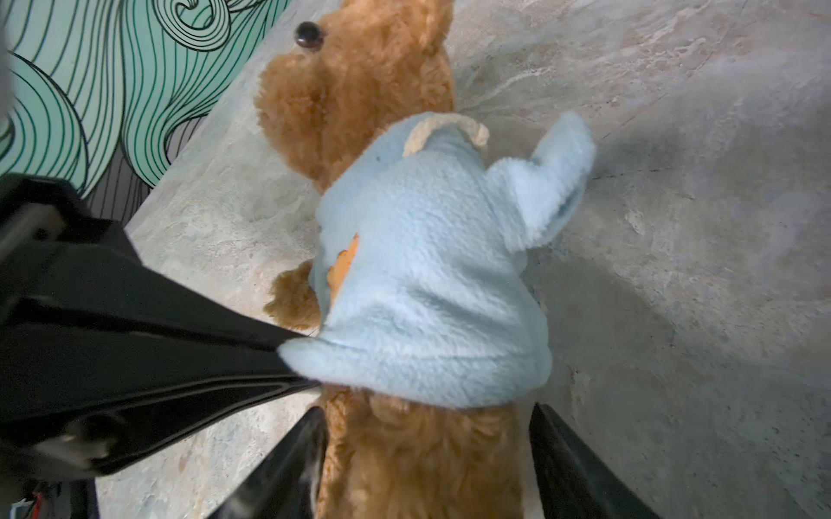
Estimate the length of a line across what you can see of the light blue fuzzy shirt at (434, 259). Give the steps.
True size ≈ 9.2 cm
Endpoints: (406, 398), (461, 130)
Size in pixels = sqrt((461 - 406)^2 + (398 - 130)^2) = 274 px
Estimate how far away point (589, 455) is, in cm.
6.9
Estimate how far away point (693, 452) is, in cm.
12.3
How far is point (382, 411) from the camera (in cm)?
8.3
